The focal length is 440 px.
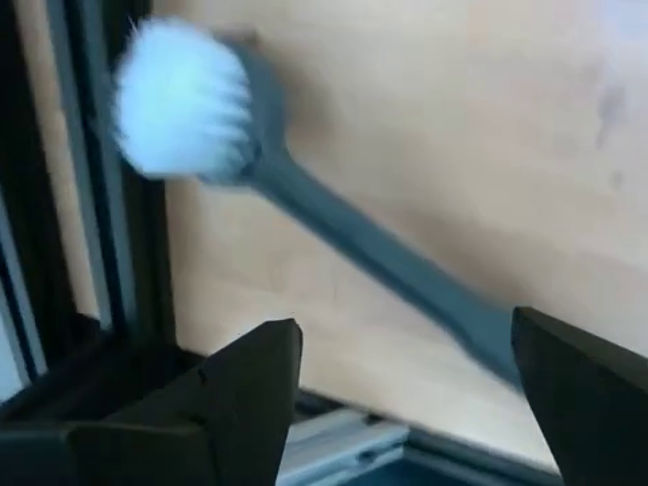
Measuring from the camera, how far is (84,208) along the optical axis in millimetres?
163

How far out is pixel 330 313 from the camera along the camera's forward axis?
0.164 metres

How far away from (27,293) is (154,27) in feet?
0.454

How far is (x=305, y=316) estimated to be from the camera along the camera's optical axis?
0.555 ft

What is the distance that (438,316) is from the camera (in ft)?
0.420

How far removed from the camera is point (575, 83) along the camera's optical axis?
0.104 meters

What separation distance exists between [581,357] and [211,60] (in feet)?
0.345

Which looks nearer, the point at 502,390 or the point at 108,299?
the point at 502,390

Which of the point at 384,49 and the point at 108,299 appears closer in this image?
the point at 384,49

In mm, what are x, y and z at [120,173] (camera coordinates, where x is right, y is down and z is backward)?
(-66, -23, -148)

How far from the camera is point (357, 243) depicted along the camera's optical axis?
0.127m

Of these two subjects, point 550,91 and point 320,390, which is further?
point 320,390

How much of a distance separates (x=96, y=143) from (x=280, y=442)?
0.382ft

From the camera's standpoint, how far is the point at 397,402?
170mm

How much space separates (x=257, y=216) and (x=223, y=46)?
6.0 centimetres

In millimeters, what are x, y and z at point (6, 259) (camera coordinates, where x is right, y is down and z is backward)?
(-130, 7, -191)

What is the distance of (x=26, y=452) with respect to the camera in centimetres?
3.8
